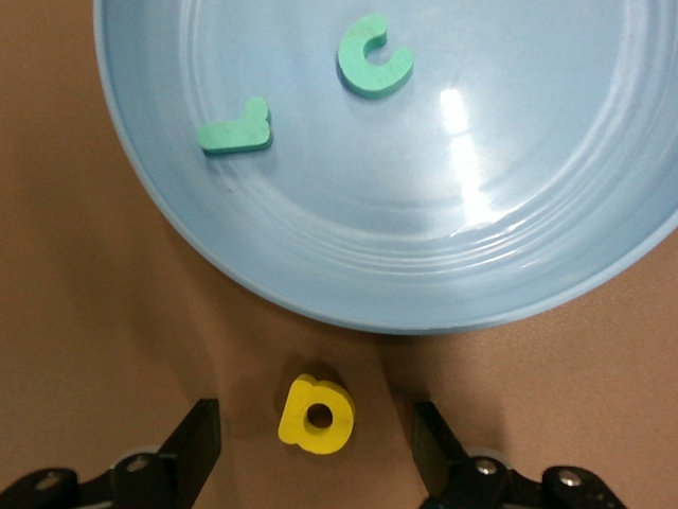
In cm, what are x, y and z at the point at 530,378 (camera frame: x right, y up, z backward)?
(6.5, -4.1, -14.2)

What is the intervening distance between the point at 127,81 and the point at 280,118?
0.161 ft

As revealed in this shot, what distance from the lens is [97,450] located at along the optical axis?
159 millimetres

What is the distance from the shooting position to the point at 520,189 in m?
0.14

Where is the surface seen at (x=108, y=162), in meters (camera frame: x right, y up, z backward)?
(-0.089, 0.037, -0.155)

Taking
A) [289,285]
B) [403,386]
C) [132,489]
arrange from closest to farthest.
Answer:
1. [132,489]
2. [289,285]
3. [403,386]

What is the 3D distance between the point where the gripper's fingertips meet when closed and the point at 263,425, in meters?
0.02

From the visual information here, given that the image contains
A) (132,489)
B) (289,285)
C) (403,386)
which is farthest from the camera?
(403,386)

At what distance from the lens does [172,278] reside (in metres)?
0.15

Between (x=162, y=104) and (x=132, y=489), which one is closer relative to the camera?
(x=132, y=489)

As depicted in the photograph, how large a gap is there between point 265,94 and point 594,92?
0.359ft

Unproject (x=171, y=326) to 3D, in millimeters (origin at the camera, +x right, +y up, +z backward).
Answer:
(-65, -25, -154)

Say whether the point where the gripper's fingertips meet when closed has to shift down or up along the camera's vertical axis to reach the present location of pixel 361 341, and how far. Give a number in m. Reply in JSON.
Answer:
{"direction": "up", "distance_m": 0.033}

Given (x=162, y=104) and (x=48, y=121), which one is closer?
(x=162, y=104)

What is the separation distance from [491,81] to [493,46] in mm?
12

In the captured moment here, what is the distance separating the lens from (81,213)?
0.16 m

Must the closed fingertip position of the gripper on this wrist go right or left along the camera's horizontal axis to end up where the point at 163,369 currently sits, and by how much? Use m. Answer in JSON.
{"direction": "left", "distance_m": 0.057}

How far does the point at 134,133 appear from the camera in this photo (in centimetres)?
12.7

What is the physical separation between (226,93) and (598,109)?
4.89 inches

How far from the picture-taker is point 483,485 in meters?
0.10

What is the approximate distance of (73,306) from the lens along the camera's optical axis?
0.16 meters

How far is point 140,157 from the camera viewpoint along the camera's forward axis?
125 millimetres

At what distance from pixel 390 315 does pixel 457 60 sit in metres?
0.09

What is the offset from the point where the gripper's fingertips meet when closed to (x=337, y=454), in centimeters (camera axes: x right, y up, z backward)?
(0.9, -0.9, 1.5)

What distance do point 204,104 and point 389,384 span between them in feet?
0.39

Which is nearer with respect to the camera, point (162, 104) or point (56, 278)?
point (162, 104)

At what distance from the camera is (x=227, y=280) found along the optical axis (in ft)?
0.50
